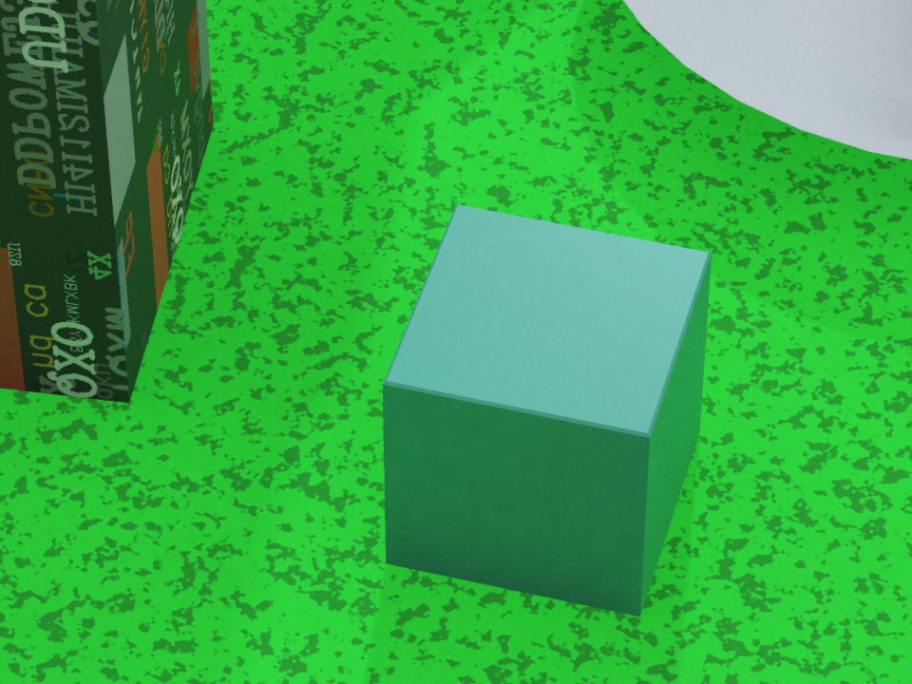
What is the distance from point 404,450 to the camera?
2.416ft

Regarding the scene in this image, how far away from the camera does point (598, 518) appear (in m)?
0.735

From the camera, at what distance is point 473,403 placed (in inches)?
28.42

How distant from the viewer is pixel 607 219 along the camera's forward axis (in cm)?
83.2

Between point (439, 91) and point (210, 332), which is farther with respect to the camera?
point (439, 91)

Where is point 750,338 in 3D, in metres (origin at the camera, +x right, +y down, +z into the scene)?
(0.062, -0.001, 0.807)

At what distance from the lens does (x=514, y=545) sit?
2.450 feet

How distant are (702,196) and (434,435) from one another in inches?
5.16

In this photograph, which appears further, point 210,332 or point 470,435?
point 210,332

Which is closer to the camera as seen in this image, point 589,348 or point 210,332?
point 589,348

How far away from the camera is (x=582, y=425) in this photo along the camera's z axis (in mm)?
718

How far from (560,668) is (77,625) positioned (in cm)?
9.5

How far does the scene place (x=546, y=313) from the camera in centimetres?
73.8

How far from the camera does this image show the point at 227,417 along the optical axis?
79.0cm

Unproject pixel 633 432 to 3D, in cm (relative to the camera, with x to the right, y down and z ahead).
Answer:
(3.3, 1.7, 71.6)

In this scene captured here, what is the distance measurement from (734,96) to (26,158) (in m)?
0.165

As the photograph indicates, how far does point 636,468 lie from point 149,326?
0.131m
